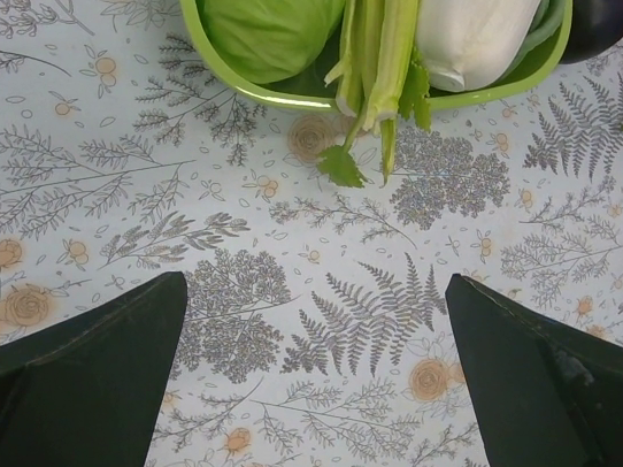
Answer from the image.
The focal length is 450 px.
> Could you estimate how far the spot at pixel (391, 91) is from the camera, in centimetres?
24.6
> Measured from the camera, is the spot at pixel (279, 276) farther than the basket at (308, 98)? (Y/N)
Y.
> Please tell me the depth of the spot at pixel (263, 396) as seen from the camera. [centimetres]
36.6
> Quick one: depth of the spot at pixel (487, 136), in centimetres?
40.1
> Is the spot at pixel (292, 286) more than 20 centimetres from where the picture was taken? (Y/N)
Y.
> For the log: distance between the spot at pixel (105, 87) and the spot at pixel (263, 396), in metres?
0.262
